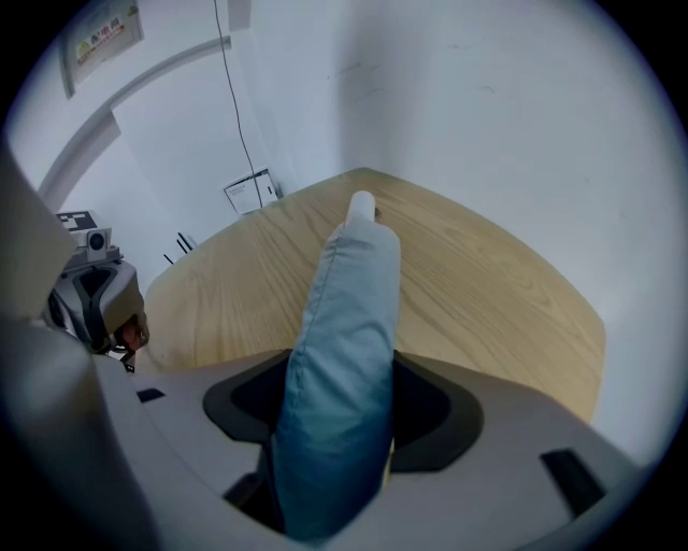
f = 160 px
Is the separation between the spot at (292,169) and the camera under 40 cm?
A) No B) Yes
A
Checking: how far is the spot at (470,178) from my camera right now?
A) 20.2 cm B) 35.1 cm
A
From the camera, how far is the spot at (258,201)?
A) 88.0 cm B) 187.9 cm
A
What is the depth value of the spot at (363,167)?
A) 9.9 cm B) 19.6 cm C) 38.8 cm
C
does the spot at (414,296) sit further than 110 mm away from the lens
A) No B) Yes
B
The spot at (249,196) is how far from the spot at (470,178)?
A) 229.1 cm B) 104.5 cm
B
